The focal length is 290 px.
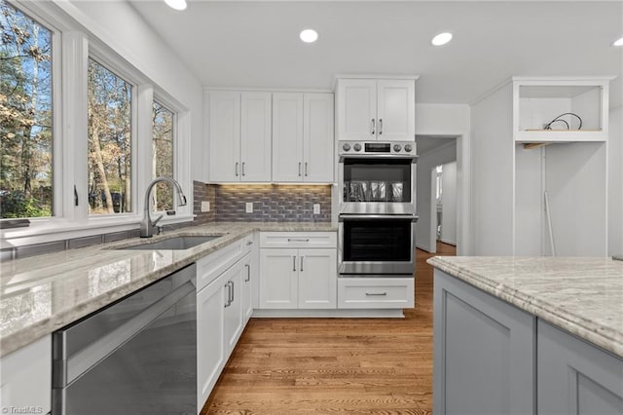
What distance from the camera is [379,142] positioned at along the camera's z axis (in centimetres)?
283

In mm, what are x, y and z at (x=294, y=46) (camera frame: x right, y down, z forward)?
(-137, -1296, 2330)

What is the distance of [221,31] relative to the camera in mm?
2146

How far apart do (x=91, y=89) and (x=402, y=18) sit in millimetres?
2028

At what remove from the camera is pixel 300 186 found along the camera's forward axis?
3.40 metres

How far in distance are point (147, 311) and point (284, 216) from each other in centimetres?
248

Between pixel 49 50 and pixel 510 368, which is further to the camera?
pixel 49 50

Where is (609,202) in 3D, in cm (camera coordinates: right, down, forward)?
(381, -7, 370)

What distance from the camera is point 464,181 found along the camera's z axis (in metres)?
3.62

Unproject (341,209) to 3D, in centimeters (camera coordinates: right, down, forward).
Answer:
(28, 2, 277)

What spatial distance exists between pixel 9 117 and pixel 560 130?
438 cm

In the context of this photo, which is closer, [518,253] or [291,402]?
[291,402]

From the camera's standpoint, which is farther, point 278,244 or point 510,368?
point 278,244

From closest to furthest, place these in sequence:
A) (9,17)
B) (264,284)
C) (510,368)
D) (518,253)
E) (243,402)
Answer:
(510,368) → (9,17) → (243,402) → (264,284) → (518,253)

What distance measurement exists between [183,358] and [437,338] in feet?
3.43

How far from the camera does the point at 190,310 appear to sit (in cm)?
127

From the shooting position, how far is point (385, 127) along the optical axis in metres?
2.89

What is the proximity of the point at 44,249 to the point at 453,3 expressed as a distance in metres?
2.61

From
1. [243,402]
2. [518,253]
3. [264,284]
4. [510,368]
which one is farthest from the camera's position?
[518,253]

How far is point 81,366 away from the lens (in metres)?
0.66

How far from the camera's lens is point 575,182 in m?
3.22

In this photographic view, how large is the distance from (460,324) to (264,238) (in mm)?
2016

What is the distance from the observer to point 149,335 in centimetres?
96
